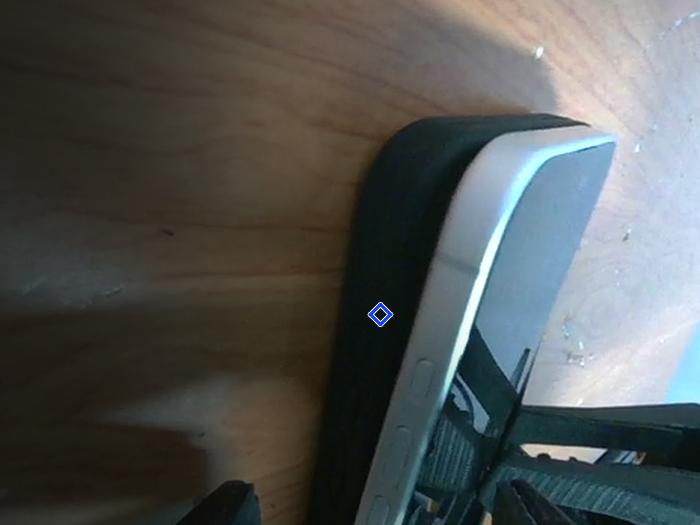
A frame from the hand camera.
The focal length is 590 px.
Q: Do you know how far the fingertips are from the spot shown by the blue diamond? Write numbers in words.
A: Thirty-three millimetres.
